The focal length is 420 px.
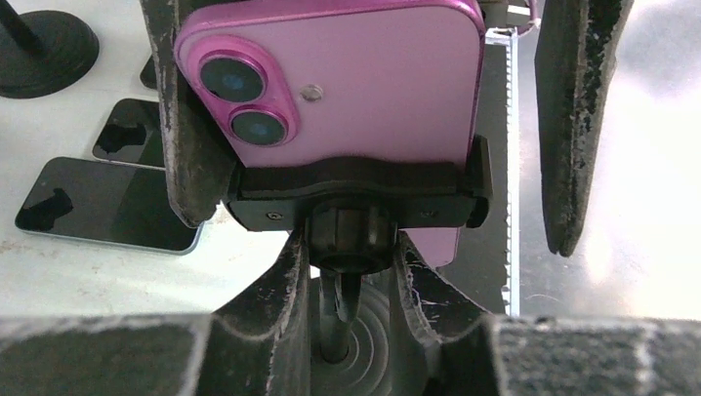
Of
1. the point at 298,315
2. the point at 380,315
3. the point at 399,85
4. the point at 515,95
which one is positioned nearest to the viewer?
the point at 298,315

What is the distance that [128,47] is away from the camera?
44.7 centimetres

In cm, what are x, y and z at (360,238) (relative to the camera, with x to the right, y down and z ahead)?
(0.3, 1.1, 11.8)

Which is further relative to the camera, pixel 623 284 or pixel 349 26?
pixel 623 284

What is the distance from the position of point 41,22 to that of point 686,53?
27.74 inches

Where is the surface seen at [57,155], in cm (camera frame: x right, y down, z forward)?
(-26.6, -3.9, 38.5)

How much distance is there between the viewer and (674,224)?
35.5 centimetres

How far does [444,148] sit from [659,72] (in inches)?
18.38

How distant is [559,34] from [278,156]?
3.08 inches

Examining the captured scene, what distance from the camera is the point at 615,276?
0.33 m

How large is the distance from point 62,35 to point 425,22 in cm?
48.9

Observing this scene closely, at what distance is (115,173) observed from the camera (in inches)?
14.52

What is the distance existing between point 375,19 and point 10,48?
1.626ft

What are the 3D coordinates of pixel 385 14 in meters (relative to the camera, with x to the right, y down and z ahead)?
(0.007, -0.037, 0.083)

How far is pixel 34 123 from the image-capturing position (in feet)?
1.31

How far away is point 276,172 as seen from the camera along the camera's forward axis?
0.404ft

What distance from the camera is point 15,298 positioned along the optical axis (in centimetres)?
32.5

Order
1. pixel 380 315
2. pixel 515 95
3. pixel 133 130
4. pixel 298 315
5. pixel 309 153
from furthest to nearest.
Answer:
1. pixel 515 95
2. pixel 133 130
3. pixel 380 315
4. pixel 309 153
5. pixel 298 315

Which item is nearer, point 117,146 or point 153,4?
point 153,4

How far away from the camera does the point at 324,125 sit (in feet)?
0.36

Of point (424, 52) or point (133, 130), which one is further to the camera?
point (133, 130)

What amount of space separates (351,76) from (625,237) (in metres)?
0.35

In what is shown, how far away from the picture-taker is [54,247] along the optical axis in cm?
34.3
